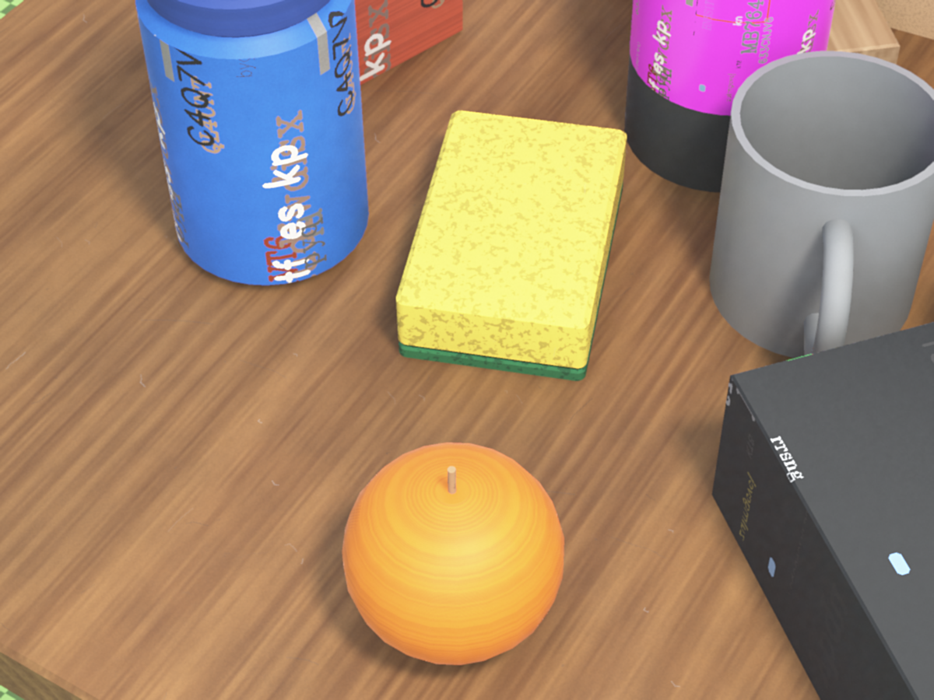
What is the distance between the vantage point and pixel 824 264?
0.588 meters

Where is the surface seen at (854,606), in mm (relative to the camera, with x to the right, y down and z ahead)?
(110, 73, 510)

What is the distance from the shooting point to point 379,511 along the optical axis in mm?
536

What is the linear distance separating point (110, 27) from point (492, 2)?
0.167 metres

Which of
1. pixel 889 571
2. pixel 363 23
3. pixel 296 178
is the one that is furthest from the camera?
pixel 363 23

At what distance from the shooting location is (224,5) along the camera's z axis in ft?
1.900

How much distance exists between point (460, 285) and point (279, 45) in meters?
0.107

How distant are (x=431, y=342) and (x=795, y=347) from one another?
0.131m

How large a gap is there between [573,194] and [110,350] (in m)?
0.180

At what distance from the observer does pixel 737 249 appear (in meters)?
0.636

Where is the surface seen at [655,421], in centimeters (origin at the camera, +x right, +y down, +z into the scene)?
(6.6, 2.5, 63.2)

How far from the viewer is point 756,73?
24.89 inches

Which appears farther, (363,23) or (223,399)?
(363,23)

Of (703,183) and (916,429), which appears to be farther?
(703,183)

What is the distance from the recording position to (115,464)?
621mm

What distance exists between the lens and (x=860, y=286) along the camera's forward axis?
24.52 inches

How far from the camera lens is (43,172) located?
72.2 cm

